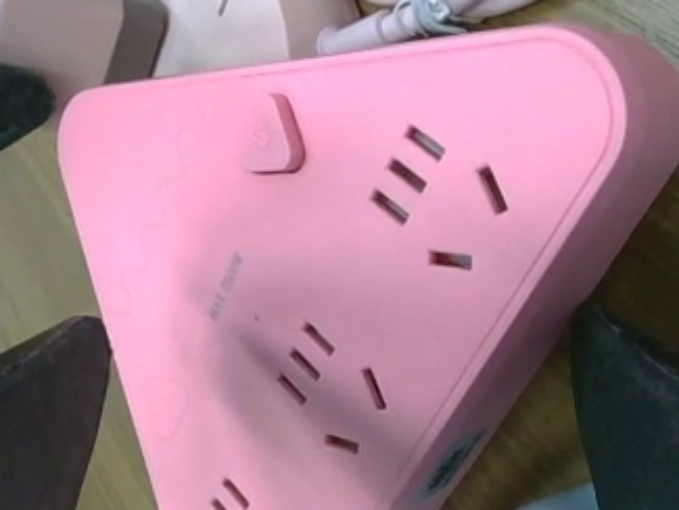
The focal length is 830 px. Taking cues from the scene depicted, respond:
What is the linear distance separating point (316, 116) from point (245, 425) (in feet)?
0.205

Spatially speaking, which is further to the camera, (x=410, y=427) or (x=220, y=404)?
(x=220, y=404)

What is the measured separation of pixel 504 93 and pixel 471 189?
1.5 cm

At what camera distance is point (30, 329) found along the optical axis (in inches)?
14.52

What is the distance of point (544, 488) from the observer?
0.179 m

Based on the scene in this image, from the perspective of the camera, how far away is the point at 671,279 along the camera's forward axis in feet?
0.512

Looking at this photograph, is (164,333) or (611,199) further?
(164,333)

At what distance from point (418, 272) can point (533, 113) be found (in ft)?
0.105

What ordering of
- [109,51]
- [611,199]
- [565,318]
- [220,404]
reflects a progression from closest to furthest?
[611,199] < [565,318] < [220,404] < [109,51]

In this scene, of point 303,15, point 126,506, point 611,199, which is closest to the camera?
point 611,199

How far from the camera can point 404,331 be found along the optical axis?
0.137 metres

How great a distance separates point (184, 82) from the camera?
16.4 cm

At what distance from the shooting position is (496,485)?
0.617ft

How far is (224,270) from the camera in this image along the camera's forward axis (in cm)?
16.2

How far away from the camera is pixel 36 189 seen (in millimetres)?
360

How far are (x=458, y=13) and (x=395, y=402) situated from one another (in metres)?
0.085

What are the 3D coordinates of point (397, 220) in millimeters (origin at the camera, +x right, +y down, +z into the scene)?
(10, -6, 136)

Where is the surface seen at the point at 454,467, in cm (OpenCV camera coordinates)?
(2.1, 3.9, 15.4)

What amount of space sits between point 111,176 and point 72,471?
7.1 centimetres

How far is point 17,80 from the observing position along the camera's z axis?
0.673 ft

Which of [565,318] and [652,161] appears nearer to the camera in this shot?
[652,161]

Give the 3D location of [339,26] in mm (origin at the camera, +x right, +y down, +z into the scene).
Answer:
(0, -57, 204)
